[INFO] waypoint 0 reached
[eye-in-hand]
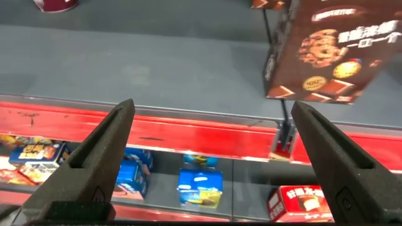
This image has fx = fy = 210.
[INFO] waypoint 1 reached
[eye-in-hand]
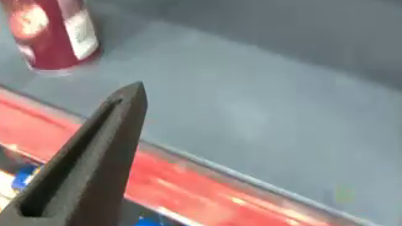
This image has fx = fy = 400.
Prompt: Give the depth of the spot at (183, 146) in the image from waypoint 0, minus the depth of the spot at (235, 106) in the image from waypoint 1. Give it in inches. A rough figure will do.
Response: -3

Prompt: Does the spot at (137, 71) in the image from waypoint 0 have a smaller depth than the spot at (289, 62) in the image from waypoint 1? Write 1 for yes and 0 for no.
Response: 1

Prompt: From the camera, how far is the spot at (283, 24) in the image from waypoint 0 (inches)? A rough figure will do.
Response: 7

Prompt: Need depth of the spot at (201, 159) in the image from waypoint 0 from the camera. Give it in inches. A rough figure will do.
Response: 23

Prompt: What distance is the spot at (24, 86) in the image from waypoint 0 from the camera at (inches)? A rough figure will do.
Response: 9

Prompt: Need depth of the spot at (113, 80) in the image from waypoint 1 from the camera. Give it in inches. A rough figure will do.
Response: 14

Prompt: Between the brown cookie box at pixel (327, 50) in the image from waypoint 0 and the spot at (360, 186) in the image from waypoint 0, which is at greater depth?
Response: brown cookie box at pixel (327, 50) in the image from waypoint 0

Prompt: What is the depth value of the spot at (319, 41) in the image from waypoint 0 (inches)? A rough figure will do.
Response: 7

